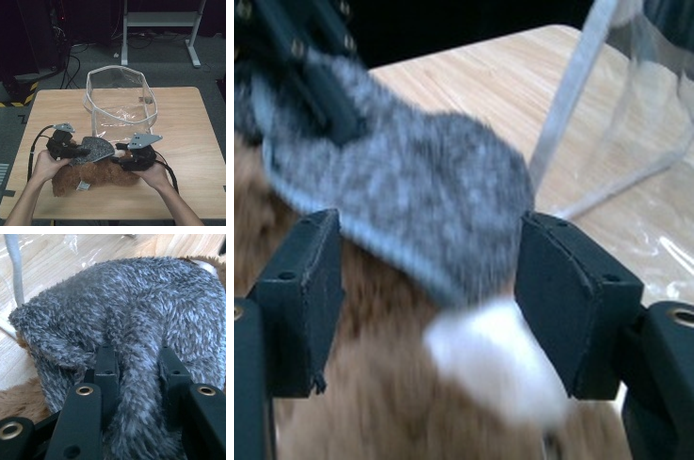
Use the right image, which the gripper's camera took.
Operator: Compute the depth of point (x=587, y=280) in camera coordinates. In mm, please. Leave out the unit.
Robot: 81
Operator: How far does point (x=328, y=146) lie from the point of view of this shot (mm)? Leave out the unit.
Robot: 157
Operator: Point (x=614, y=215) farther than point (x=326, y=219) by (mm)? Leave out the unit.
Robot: 236
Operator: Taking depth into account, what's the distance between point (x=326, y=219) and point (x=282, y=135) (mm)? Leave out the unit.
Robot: 74
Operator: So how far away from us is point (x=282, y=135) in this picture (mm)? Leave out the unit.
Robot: 151
